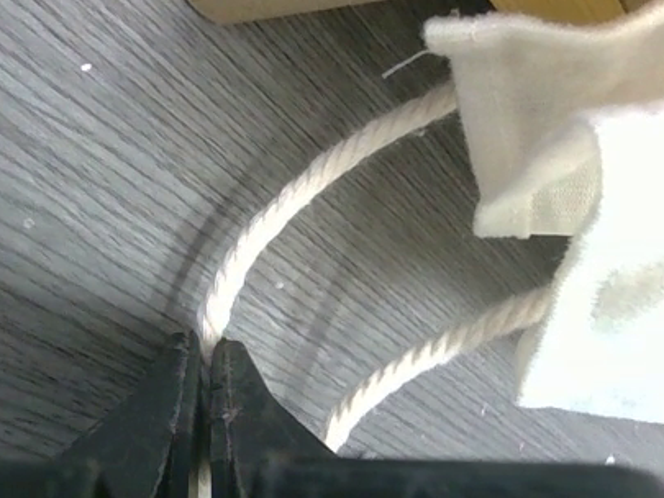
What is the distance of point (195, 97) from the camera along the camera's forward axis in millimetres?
143

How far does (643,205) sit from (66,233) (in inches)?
3.65

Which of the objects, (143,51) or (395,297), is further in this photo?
(395,297)

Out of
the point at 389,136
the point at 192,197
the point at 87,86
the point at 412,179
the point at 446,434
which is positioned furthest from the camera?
the point at 446,434

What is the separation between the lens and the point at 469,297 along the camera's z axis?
227mm

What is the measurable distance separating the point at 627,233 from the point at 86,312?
9.2cm

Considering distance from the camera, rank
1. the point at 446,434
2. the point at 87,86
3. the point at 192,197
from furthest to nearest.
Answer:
the point at 446,434, the point at 192,197, the point at 87,86

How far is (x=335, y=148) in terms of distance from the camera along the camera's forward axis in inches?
6.54

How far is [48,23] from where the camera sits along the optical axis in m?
0.118

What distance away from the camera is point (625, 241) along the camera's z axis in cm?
8.6

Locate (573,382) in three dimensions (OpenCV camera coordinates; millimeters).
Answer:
(39, 22, 126)

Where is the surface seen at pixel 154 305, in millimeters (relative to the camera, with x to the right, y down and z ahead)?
(-37, 12, 142)

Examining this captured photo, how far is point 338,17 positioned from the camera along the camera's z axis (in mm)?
169

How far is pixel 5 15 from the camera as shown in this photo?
0.112 m

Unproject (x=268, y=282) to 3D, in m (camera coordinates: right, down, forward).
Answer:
(-0.015, 0.008, 0.164)

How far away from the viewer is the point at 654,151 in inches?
2.98

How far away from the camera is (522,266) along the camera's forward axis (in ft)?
0.804

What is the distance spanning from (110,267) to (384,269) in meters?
0.084

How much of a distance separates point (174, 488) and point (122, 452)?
0.012 meters

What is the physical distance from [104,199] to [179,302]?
0.094ft

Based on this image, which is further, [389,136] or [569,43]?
[389,136]

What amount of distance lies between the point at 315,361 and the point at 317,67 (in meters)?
0.071

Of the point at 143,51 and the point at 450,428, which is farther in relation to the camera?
the point at 450,428
